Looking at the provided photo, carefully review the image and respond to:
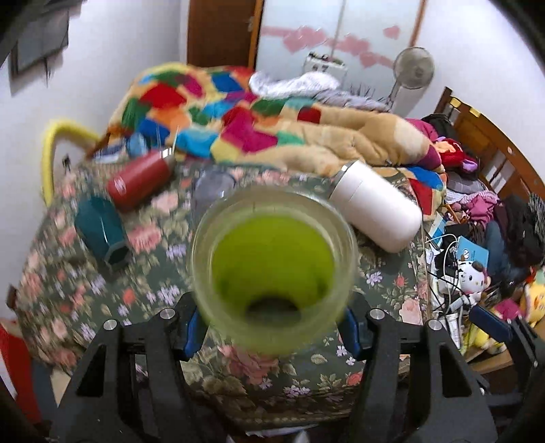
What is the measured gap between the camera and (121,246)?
8.28 inches

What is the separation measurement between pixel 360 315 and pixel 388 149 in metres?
0.659

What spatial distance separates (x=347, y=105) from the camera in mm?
662

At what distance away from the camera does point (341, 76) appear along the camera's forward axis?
1.374m

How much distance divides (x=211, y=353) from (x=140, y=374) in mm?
101

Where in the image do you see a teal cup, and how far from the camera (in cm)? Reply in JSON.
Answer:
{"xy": [102, 232], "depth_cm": 19.7}

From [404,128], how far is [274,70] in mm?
1634

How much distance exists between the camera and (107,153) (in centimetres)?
52.9

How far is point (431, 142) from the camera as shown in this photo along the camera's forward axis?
580mm

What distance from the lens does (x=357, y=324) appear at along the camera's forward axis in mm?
72

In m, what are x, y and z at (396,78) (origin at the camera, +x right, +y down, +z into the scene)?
(0.991, -1.138, 1.178)

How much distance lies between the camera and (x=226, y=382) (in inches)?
6.82

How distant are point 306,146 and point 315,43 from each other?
65.27 inches

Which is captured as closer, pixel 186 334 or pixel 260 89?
pixel 186 334

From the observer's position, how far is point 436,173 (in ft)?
1.980

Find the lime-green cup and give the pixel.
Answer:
(273, 269)

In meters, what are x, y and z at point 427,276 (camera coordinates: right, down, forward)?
(0.328, 0.120, 0.346)

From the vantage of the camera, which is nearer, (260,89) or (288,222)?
(288,222)

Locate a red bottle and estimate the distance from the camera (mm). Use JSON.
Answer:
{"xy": [140, 177], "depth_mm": 270}

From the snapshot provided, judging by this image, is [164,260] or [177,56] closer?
[164,260]
